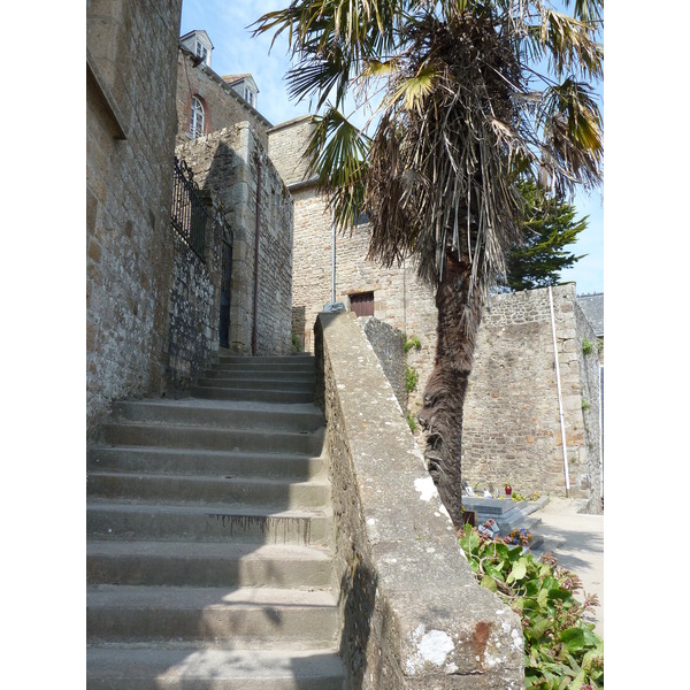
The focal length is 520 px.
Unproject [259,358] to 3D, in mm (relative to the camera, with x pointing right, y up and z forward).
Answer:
(-1277, -197, 7820)

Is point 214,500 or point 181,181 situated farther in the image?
point 181,181

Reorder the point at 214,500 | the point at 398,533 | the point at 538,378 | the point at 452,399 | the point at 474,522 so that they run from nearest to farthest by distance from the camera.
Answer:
the point at 398,533
the point at 214,500
the point at 452,399
the point at 474,522
the point at 538,378

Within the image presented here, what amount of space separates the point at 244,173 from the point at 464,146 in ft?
22.2

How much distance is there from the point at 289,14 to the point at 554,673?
519 cm

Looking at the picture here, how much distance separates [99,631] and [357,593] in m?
1.32

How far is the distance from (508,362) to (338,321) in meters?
10.1

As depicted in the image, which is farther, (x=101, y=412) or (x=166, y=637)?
(x=101, y=412)

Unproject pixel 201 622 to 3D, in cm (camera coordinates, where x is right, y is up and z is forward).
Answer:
(-73, -142, 268)

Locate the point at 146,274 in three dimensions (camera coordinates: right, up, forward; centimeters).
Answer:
(-187, 67, 495)

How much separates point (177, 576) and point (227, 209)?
8.31m

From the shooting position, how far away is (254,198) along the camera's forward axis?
426 inches

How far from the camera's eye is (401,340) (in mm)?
15219

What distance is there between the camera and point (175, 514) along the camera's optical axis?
3283 mm

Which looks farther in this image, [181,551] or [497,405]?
[497,405]

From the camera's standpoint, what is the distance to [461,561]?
2.24 m

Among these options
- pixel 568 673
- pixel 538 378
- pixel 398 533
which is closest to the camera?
pixel 398 533

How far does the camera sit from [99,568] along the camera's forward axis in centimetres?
289

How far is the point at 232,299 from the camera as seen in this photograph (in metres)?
9.77

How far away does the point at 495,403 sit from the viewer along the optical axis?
13.8 m

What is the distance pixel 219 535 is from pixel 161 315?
291 centimetres

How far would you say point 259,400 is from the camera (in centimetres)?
580

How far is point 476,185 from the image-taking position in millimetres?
4477
